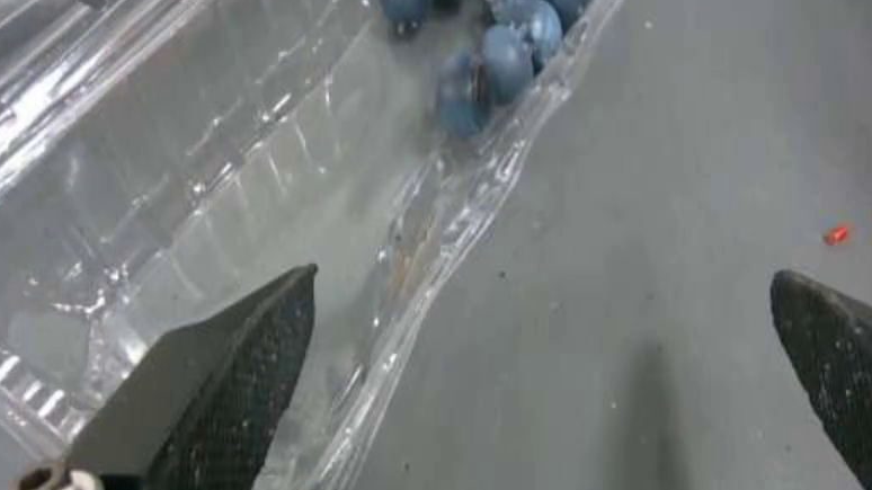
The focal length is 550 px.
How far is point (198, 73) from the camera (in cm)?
18.2
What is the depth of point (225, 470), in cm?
8.4
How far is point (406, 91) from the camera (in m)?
0.188
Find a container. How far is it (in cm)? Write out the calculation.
Position in the image: (203, 126)
Edges: (7, 20), (454, 269)
Span in pixels = √((454 - 7)² + (269 - 20)²) = 512 px
Actual span ≈ 16.9 cm
Depth = focal length × actual span / span in pixels = 550 × 16.9 / 512 = 18.2 cm
